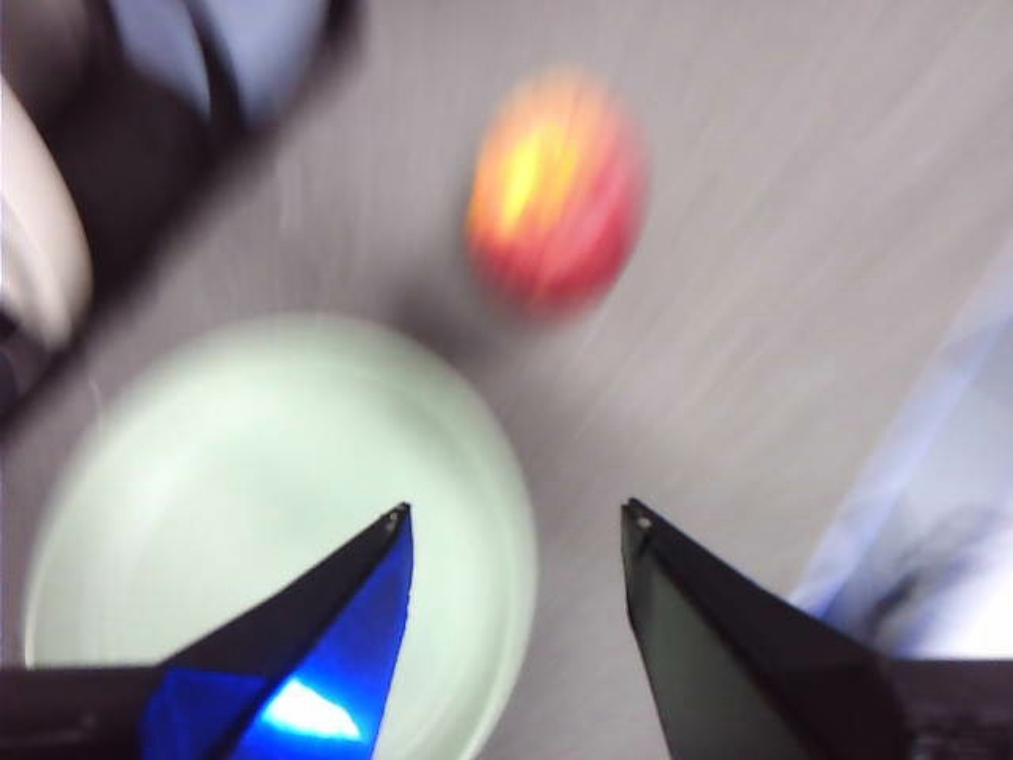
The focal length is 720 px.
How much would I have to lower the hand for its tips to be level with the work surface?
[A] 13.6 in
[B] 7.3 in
[B] 7.3 in
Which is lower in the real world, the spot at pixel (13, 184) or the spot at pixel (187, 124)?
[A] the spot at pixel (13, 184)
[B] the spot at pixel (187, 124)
[B] the spot at pixel (187, 124)
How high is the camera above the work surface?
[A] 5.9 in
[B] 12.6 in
[B] 12.6 in
